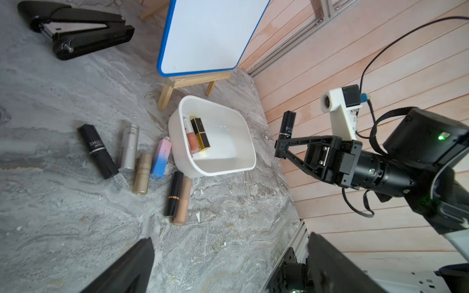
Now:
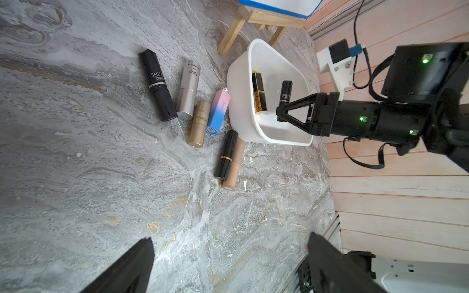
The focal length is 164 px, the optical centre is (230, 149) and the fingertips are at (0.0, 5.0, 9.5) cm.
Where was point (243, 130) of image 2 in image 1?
[187, 170]
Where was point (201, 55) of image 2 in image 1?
[141, 114]
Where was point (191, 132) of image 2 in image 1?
[135, 182]
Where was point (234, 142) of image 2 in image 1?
[180, 182]
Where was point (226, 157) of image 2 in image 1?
[173, 196]
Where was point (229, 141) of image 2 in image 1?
[175, 182]
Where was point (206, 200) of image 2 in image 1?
[157, 240]
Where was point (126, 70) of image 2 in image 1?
[66, 143]
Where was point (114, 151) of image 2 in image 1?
[56, 217]
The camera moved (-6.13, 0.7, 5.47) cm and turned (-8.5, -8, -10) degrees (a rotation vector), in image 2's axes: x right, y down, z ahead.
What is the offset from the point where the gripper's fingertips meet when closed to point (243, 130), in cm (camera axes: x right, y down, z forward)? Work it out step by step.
In image 1: (187, 170)
Lens distortion: small
Corrected for the turn = (187, 170) rotated by (8.5, 8, 10) degrees = (210, 140)
Disparity in x = 210 - 243 = -33 px
Pixels from centre = 210 - 230 = -20 px
Depth = (focal length × move right - pixels from centre × move ahead) / disparity = (164 × (-6.13) - (-20) × 5.47) / (-33) = (-1005.32 - (-109.4)) / (-33) = -895.92 / (-33) = 27.1 cm
Right of the camera ≈ 2.2 cm
Down from the camera ≈ -2.9 cm
Offset = (right, down, depth) - fingertips = (2.2, -2.9, 27.1) - (0.0, 5.0, 9.5) = (2.2, -7.9, 17.6) cm
If I closed now, would that point be between the fingertips? no
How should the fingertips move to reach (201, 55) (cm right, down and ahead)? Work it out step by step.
In image 1: (141, 114)
Lens distortion: small
Corrected for the turn = (141, 114) rotated by (8.5, 8, 10) degrees = (174, 78)
Disparity in x = 174 - 201 = -27 px
Pixels from centre = 174 - 230 = -56 px
Depth = (focal length × move right - pixels from centre × move ahead) / disparity = (164 × (-6.13) - (-56) × 5.47) / (-27) = (-1005.32 - (-306.32)) / (-27) = -699 / (-27) = 25.9 cm
Right of the camera ≈ -4.6 cm
Down from the camera ≈ -14.0 cm
Offset = (right, down, depth) - fingertips = (-4.6, -14.0, 25.9) - (0.0, 5.0, 9.5) = (-4.6, -19.0, 16.4) cm
If I closed now, would that point be between the fingertips? no
